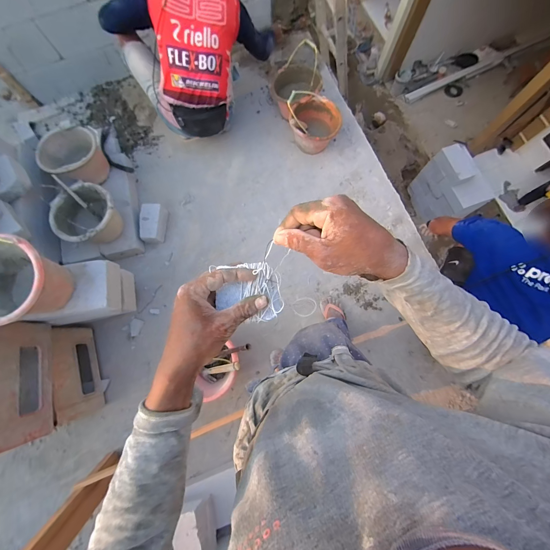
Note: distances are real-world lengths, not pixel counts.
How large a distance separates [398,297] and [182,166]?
1.685 m

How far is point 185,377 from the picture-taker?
0.275 metres

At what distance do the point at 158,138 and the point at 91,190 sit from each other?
666 millimetres

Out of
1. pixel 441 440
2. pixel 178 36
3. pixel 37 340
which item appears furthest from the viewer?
pixel 178 36

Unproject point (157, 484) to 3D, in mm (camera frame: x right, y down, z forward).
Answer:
(-118, 211, 261)

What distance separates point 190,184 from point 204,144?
30.6cm

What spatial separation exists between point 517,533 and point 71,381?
4.951 feet

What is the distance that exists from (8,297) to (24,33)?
1.607 m

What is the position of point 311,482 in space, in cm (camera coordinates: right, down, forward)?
(3.1, 17.8, 22.2)

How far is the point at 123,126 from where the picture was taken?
5.604 feet

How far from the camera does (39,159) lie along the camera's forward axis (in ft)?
4.435

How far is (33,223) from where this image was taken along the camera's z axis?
4.295 feet

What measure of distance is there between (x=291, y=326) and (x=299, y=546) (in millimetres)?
1232

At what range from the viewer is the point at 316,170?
165.1 centimetres

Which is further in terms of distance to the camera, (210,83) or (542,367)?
(210,83)

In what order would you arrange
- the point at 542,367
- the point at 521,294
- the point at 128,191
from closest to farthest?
the point at 542,367 < the point at 521,294 < the point at 128,191

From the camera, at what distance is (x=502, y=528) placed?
144 mm

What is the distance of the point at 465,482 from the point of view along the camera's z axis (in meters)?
0.173

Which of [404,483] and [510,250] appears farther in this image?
[510,250]

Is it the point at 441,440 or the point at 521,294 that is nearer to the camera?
the point at 441,440

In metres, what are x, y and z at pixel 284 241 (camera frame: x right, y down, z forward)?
(0.011, -0.037, 0.289)

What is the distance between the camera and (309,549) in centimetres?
16.6

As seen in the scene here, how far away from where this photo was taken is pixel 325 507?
0.193m
